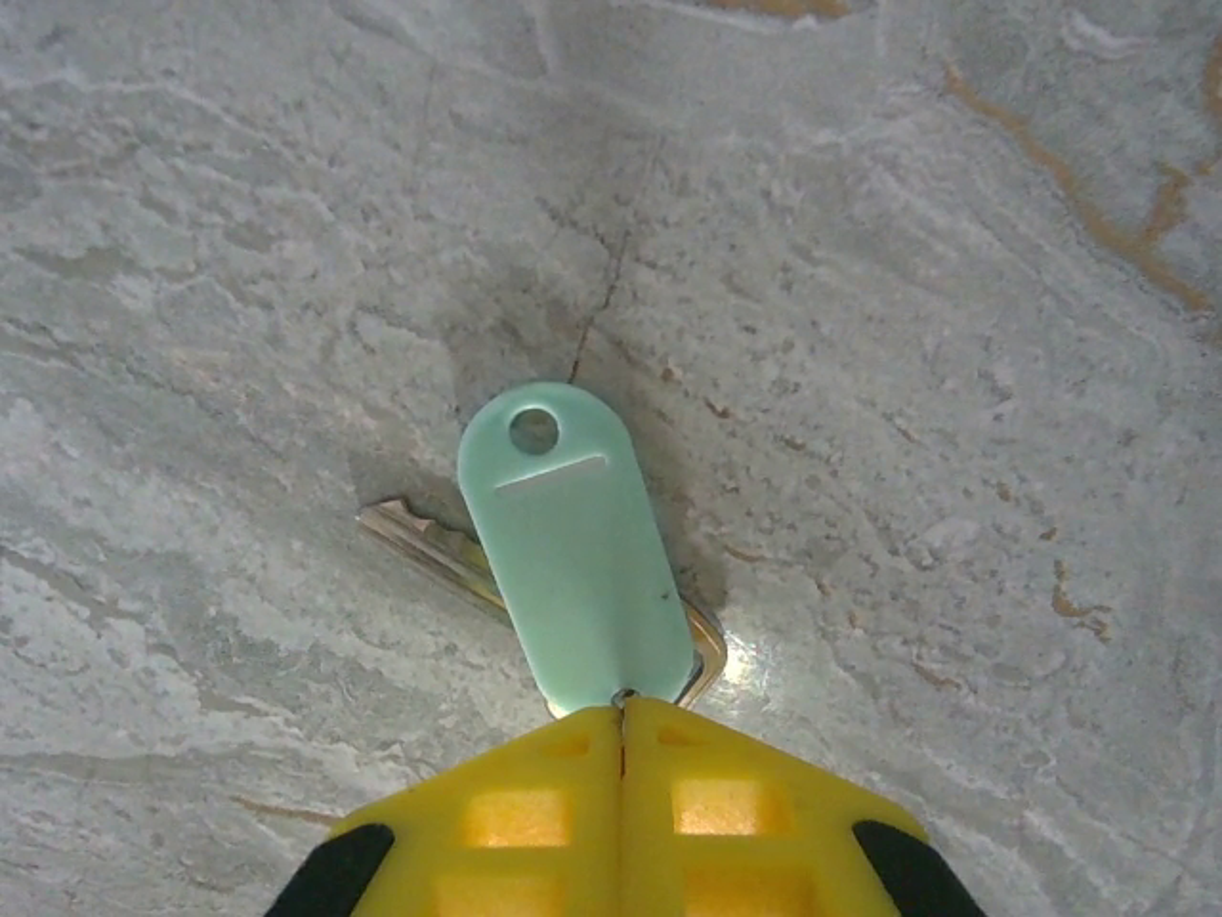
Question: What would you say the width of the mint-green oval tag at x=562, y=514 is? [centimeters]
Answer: 2.2

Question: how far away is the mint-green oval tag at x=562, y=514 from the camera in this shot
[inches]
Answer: 3.7

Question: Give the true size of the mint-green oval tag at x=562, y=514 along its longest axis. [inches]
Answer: 1.7

